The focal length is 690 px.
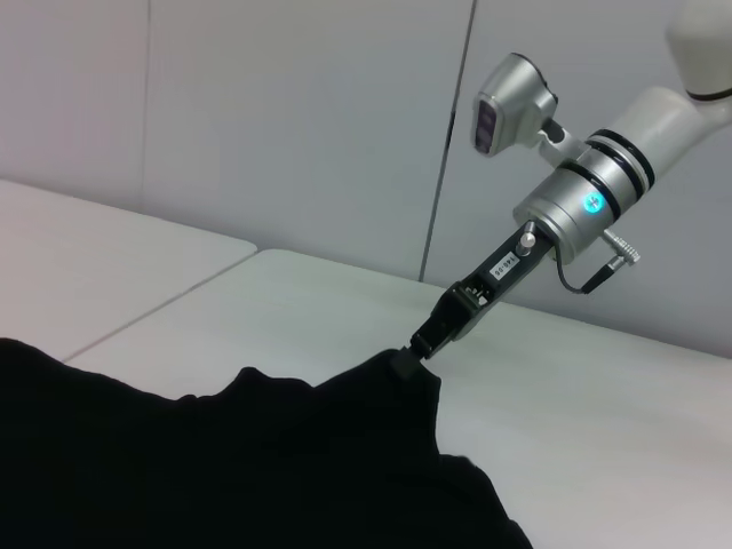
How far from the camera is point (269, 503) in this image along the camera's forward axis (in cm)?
40.3

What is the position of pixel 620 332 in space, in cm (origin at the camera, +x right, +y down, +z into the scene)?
(29.5, 6.0, 79.0)

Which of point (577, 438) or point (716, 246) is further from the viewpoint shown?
point (716, 246)

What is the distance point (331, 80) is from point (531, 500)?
543mm

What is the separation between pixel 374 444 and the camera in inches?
18.35

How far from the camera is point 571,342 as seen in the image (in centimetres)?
74.0

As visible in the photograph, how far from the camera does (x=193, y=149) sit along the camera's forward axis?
2.924 feet

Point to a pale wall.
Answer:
(286, 114)

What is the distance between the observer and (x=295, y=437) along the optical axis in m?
0.462

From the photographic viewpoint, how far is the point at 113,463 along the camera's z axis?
0.420 m

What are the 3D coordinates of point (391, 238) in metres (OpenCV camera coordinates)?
(0.041, -0.050, 0.858)

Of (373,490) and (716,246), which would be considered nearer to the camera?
(373,490)

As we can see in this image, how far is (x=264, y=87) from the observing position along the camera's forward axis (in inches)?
33.24

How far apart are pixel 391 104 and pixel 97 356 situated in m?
0.444

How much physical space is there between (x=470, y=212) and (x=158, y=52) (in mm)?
430

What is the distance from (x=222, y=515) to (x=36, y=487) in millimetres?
106

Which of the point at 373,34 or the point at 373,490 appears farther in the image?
the point at 373,34

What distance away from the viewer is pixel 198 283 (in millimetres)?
725
